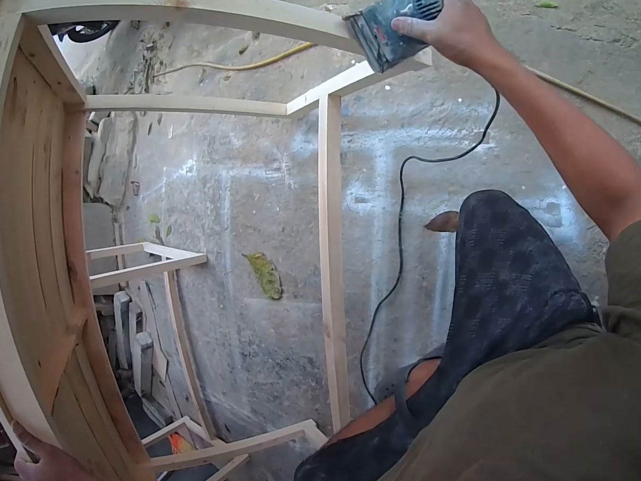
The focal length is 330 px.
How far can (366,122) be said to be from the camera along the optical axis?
0.84 metres

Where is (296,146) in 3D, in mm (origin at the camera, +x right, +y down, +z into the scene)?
(-79, -285, 977)

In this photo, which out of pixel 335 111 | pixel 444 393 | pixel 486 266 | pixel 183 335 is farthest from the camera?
pixel 183 335

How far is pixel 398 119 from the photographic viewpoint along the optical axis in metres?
0.80

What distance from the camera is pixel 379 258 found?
2.865 feet

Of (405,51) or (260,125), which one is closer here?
(405,51)

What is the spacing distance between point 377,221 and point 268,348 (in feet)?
2.15

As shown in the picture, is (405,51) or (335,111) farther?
(335,111)

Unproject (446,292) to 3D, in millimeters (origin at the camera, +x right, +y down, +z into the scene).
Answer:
(318, 139, 785)

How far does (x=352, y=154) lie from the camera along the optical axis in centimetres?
88.0

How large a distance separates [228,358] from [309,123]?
1017mm

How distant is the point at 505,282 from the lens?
1.610 feet

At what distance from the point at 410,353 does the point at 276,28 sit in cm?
84.4

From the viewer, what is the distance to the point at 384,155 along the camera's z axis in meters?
0.83

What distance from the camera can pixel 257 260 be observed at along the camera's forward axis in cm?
110.6

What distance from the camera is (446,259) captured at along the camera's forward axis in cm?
77.6

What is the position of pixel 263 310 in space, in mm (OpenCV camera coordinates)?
(-207, 248, 1139)

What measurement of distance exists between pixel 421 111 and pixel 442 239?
33.3 cm

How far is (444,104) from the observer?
71.8 cm

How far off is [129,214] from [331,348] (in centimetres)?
146.0

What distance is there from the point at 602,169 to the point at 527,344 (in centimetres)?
31.3

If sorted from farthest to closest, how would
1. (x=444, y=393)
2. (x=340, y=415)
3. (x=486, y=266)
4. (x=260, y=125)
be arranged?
(x=260, y=125), (x=340, y=415), (x=486, y=266), (x=444, y=393)
